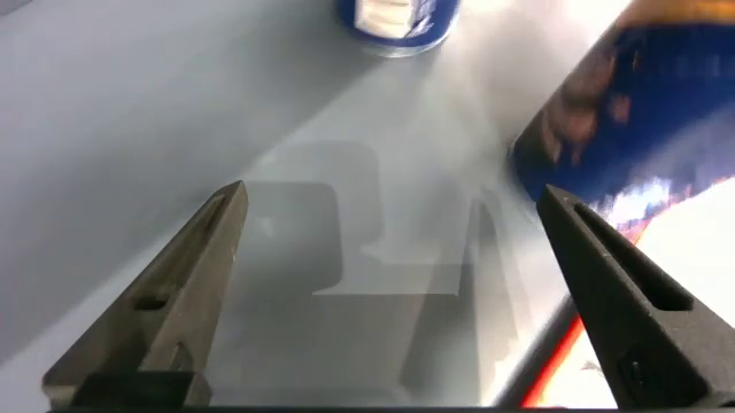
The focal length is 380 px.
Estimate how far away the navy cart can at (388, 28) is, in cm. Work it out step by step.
Physical size ≈ 5.3 cm
Edge pixels: (348, 28), (449, 28)
Size in pixels = 449 - 348 = 101 px
Depth = focal length * physical size / size in pixels = 380 * 5.3 / 101 = 19.9 cm
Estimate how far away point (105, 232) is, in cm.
15.3
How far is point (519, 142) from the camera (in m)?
0.16
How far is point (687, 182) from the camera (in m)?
0.11
